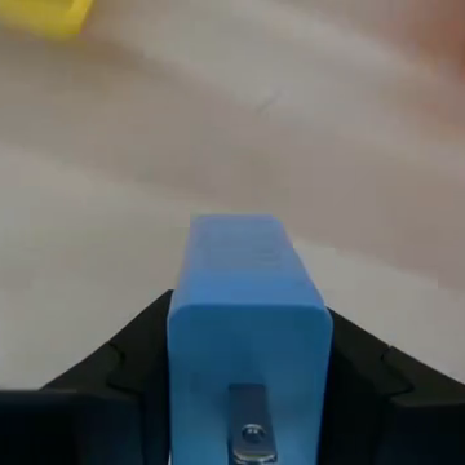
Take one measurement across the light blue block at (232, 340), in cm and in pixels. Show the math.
Real size ≈ 2.7 cm
Endpoints: (168, 340), (331, 340)
Size in pixels = 331 − 168 = 163 px
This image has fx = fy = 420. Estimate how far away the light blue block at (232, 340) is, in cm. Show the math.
Depth = focal length × real size ÷ size in pixels = 420 × 2.7 ÷ 163 = 7.0 cm
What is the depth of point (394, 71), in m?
0.19
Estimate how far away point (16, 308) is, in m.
0.19
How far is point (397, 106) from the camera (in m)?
0.19
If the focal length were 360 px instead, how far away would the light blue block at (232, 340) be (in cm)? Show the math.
Depth = focal length × real size ÷ size in pixels = 360 × 2.7 ÷ 163 = 6.0 cm
